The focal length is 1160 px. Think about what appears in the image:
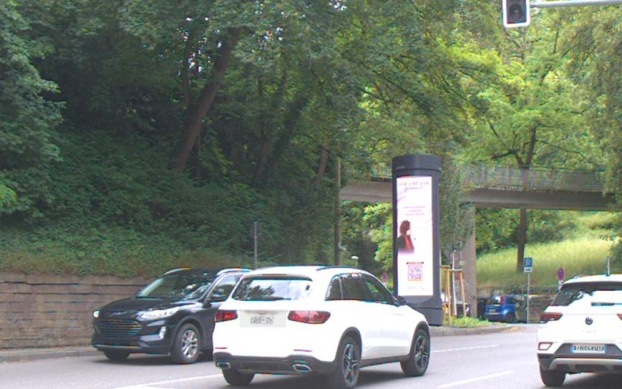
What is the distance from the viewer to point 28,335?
24.6m

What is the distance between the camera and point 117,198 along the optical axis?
2829 cm

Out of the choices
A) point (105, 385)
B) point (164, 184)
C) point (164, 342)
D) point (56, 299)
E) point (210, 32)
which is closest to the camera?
point (105, 385)

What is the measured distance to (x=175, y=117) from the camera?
3626 centimetres

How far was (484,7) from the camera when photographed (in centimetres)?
2819

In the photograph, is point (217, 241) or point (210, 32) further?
point (217, 241)

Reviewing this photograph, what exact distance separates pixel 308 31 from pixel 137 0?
3.68m

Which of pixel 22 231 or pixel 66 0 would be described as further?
pixel 22 231

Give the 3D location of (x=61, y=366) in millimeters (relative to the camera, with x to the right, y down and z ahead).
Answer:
(-4194, 2745, 19250)

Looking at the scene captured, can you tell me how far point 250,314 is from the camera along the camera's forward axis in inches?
591

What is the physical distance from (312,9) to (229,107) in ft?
31.2

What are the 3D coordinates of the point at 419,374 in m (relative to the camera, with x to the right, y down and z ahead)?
(1.70, 2.71, 18.19)

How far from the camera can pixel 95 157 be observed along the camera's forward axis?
29664 millimetres

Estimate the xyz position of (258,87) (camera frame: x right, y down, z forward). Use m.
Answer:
(-1.82, -3.49, 39.98)

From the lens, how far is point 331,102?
104 feet

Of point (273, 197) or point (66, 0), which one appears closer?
point (66, 0)

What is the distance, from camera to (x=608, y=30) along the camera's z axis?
64.4 meters

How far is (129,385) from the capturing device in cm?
1563

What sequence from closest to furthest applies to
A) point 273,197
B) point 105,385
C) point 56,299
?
point 105,385, point 56,299, point 273,197

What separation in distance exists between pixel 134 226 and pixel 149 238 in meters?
0.46

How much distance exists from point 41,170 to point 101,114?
633 centimetres

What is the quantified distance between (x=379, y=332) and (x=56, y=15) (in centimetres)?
1504

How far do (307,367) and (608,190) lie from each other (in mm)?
47039
